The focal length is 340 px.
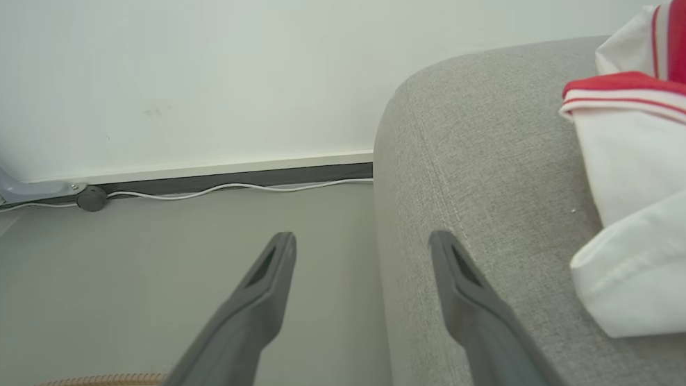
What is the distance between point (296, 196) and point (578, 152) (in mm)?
602

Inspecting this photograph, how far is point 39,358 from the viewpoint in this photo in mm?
514

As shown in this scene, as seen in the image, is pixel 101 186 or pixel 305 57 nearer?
pixel 305 57

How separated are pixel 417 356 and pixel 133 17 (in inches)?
26.77

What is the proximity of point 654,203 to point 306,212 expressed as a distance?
2.025 feet

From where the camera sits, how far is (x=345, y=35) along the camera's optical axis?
1.940ft

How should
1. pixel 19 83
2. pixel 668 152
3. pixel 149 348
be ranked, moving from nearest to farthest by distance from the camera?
pixel 668 152 < pixel 149 348 < pixel 19 83

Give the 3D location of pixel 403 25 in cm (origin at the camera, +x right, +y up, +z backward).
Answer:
(10.1, 27.8, -57.9)

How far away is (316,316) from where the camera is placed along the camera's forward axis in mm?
507

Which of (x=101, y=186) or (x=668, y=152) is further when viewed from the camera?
(x=101, y=186)

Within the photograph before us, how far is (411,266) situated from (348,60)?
501 mm

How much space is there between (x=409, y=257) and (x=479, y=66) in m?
0.190

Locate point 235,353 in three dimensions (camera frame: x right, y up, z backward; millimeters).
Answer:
(-22, -33, -68)

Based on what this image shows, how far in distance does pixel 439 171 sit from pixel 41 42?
756 millimetres

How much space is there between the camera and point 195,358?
65mm

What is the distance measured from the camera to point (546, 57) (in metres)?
0.276

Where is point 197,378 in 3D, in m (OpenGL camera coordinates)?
(-0.027, -0.034, -0.061)

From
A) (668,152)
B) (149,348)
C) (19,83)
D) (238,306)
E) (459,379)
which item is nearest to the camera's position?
(238,306)

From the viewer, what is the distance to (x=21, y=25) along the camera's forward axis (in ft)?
1.929

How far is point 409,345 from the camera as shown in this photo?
0.190 meters

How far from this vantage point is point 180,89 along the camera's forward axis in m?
0.665

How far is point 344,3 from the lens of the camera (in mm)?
561

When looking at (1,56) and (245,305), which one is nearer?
(245,305)
